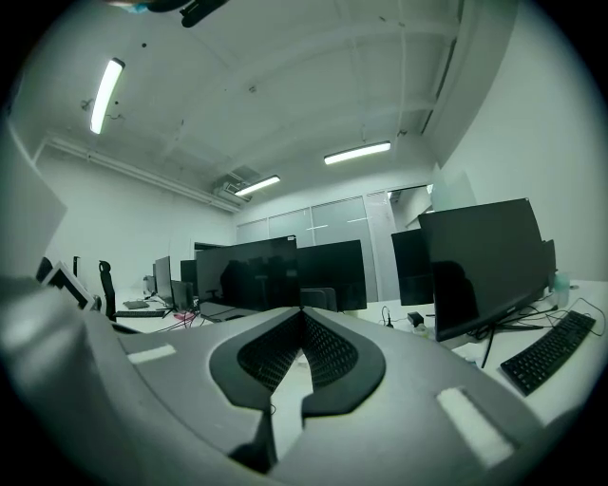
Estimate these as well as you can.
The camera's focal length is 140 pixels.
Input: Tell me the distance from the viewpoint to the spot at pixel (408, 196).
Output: 2.5 m
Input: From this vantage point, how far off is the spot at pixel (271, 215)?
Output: 3.5 m
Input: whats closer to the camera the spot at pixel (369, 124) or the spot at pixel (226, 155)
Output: the spot at pixel (369, 124)
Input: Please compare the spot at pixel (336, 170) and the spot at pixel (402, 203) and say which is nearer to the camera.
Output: the spot at pixel (402, 203)
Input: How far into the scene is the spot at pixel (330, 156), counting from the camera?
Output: 2.2 m
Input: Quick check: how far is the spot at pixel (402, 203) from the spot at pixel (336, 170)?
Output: 1.6 m
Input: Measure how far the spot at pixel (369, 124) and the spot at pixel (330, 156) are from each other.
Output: 1.1 m
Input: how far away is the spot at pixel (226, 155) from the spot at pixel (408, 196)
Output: 4.0 m
